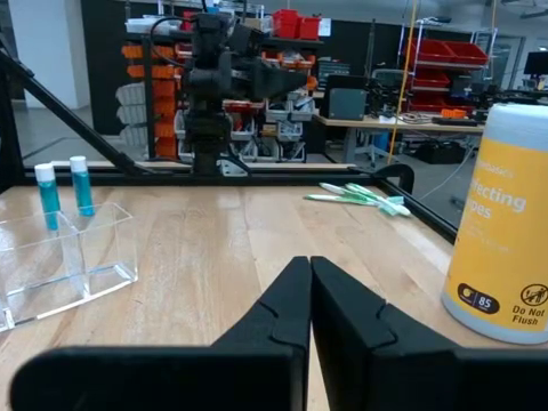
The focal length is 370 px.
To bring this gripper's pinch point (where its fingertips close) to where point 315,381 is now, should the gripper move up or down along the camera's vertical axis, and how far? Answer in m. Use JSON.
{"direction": "down", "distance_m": 0.122}

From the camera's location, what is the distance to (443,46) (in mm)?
4803

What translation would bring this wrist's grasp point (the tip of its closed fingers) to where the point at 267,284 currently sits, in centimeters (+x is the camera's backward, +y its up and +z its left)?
(-31.1, -7.2, 1.7)

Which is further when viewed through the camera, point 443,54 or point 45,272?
point 443,54

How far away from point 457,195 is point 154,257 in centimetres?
363.2

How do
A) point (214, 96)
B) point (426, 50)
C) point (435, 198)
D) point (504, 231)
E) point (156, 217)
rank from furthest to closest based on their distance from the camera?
point (426, 50), point (435, 198), point (214, 96), point (156, 217), point (504, 231)

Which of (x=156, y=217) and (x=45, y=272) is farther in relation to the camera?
(x=156, y=217)

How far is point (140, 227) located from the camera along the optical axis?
21.41 inches

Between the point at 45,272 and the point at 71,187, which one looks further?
the point at 71,187

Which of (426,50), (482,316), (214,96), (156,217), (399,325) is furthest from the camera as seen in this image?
(426,50)

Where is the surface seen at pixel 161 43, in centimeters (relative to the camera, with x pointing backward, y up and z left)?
(-249.3, 110.3, 77.0)

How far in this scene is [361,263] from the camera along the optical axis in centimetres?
48.3

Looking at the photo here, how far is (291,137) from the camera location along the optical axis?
7.875ft

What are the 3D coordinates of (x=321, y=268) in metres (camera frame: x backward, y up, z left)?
(-0.092, -0.016, -0.012)

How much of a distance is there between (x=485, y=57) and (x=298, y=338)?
229.34 inches

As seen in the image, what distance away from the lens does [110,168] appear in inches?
29.41

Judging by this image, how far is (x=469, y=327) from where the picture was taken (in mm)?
366

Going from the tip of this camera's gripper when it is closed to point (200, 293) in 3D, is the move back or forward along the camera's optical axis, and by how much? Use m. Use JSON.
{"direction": "forward", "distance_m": 0.287}

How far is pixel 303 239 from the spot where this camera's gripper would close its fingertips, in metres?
0.432

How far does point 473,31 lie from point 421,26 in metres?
1.017

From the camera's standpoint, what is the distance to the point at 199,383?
0.034 m

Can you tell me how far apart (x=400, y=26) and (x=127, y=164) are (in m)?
5.279

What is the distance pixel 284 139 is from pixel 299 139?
100 millimetres

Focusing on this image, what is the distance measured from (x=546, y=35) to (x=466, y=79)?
1.373 metres

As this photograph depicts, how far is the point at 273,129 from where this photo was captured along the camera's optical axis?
241.9 centimetres

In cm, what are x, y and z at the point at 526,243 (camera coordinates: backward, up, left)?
(-31.3, -3.3, -21.6)

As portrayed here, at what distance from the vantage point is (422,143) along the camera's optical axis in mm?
4893
